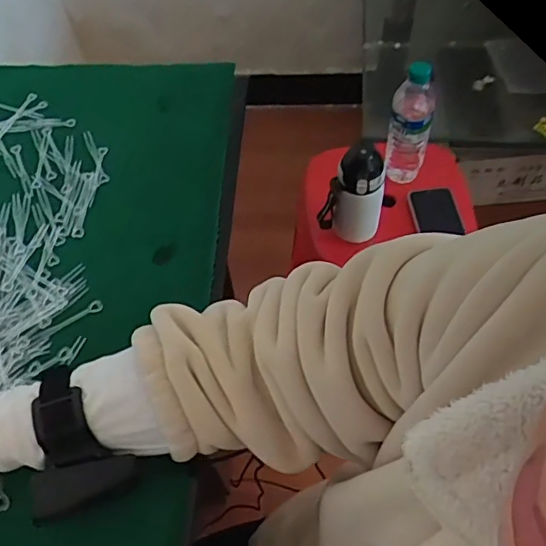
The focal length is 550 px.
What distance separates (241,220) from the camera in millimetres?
1282

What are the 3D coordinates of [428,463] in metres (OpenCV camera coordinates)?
(0.053, 0.065, 0.189)

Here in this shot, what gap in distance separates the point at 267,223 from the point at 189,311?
91.3 cm

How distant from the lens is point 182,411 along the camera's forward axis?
0.388m

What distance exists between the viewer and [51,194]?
587 mm

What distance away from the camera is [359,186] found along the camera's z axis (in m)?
0.785

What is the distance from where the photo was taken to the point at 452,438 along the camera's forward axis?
18.8 centimetres

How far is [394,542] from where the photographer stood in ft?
1.060

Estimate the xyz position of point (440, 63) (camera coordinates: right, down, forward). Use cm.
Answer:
(32.7, -41.0, 107.6)

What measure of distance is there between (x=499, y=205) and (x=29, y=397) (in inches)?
50.94

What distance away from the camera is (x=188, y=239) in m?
0.559

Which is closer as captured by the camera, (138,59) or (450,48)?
(450,48)

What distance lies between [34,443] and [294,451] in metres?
0.183

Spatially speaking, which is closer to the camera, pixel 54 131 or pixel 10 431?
pixel 10 431

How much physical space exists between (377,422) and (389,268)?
0.322 feet

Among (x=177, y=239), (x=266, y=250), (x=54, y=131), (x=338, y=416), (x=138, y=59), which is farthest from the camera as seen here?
(x=138, y=59)

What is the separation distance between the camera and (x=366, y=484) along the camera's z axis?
334mm

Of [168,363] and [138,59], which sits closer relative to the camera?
[168,363]

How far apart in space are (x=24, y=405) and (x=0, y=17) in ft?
3.994

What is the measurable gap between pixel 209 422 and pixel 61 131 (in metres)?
0.420

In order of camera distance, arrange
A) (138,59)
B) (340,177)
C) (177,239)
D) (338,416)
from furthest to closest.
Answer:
(138,59), (340,177), (177,239), (338,416)

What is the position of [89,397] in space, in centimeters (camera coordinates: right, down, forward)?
(-13.1, 8.9, 39.3)

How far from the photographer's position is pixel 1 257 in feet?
1.774
